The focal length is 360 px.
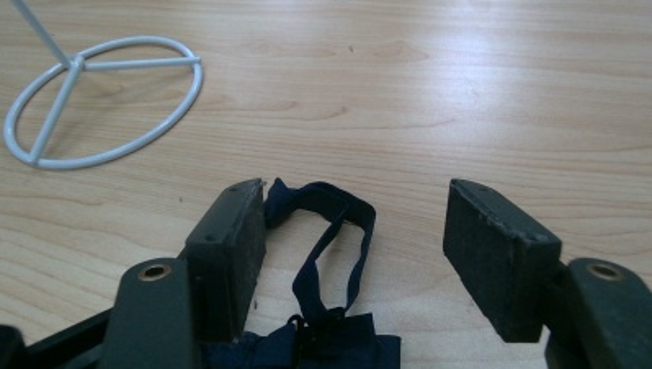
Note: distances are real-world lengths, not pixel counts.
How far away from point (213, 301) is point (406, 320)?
0.097m

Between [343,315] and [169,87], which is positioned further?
[169,87]

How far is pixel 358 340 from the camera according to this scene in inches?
5.20

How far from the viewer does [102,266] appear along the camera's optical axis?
6.81 inches

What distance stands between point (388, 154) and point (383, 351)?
104mm

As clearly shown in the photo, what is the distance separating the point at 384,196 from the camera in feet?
0.596

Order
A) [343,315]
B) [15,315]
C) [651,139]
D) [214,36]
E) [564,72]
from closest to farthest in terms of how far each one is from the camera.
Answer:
[343,315] → [15,315] → [651,139] → [564,72] → [214,36]

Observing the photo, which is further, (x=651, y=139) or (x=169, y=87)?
(x=169, y=87)

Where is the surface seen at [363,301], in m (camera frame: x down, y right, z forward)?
(0.050, 0.016, 0.151)

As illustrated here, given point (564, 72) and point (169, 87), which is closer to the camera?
point (564, 72)

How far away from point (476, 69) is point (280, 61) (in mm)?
136

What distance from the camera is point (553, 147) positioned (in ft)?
0.622

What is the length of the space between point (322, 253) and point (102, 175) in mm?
143

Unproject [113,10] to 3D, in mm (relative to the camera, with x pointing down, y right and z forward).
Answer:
(-163, -199, 332)

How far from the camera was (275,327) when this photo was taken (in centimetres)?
14.8

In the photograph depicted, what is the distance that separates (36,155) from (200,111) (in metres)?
0.099

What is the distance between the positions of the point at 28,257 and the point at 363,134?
18.9 cm

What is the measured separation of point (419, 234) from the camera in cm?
16.7

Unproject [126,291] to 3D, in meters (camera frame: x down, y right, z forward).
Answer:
(0.019, -0.035, 0.062)

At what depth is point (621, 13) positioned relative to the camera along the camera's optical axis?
0.836 feet

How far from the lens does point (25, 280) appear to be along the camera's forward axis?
173mm

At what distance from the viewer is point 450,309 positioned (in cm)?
14.6

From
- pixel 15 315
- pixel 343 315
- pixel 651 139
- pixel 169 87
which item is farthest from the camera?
pixel 169 87
